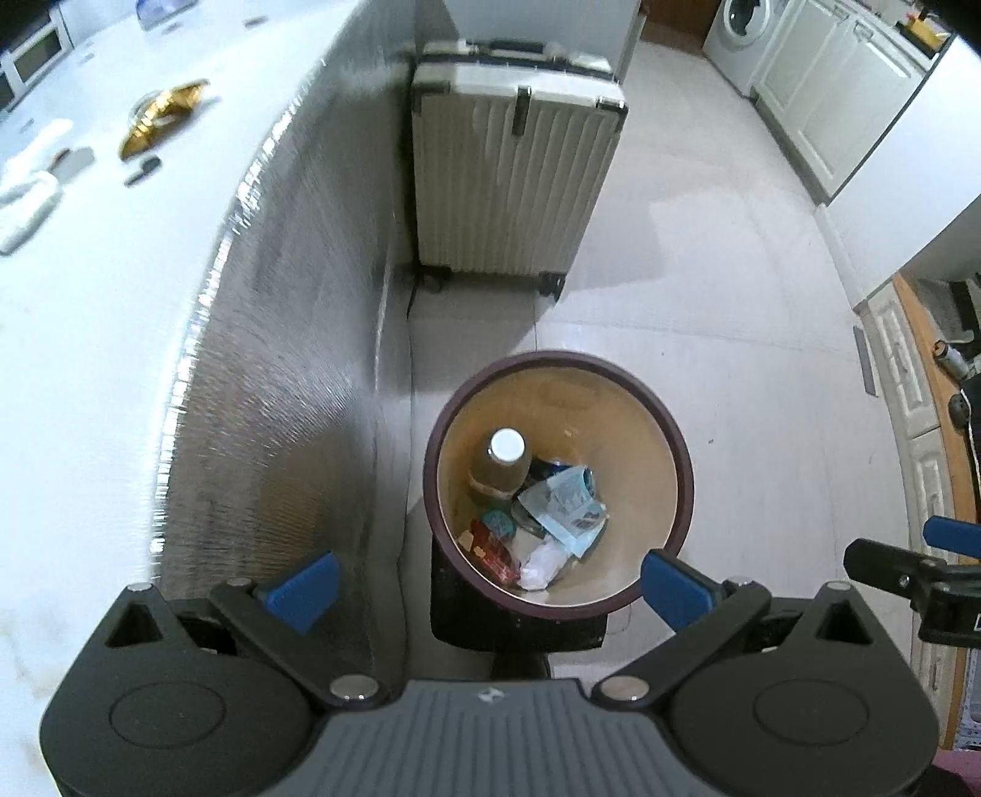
* **pixel of the red packet:** (488,552)
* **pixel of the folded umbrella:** Not in this picture
* **blue wrapper (x, y):** (568,509)
* **pixel of the trash bin:** (678,454)
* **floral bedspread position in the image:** Floral bedspread not visible
* **suitcase (x, y):** (515,178)
